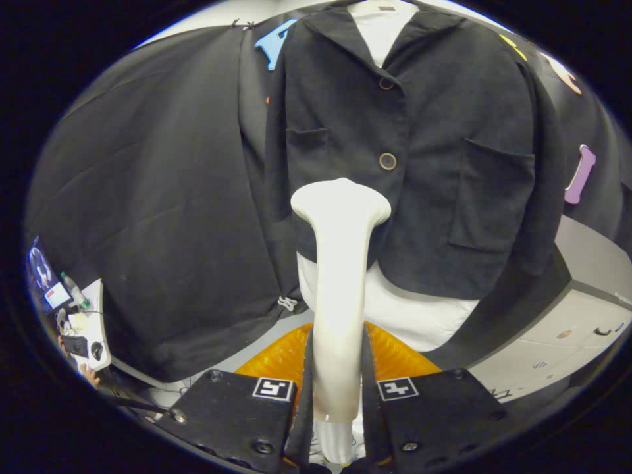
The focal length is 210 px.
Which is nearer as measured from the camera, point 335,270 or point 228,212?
point 335,270

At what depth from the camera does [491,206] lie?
16.5 centimetres

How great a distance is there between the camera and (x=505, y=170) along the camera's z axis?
0.453 feet

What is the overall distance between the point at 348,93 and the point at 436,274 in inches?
11.48

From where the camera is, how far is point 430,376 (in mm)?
58

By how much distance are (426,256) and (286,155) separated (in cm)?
30.7

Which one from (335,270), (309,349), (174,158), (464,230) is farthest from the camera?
(174,158)

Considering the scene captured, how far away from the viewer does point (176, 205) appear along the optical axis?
2.184ft

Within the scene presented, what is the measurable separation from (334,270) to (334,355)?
0.06 meters

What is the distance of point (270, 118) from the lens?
1.059 ft

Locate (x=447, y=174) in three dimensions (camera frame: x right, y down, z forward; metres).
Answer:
(0.138, -0.078, 0.185)

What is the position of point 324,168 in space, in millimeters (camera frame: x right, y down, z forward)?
(10, -111, 287)

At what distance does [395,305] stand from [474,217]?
0.606ft

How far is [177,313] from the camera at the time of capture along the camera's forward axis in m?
0.72

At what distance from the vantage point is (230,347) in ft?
2.72

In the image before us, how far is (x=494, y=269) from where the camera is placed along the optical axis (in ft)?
0.61

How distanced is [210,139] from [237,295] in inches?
33.15

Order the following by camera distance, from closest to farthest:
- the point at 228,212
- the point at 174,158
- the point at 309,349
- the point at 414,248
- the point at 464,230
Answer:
the point at 309,349 < the point at 464,230 < the point at 414,248 < the point at 174,158 < the point at 228,212

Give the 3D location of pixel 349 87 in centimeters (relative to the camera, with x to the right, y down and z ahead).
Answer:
(3.4, -22.2, 20.5)

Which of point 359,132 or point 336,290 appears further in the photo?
point 359,132

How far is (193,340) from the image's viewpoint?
0.78 metres

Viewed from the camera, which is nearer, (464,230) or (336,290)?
(336,290)

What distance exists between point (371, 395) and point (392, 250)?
8.88 inches
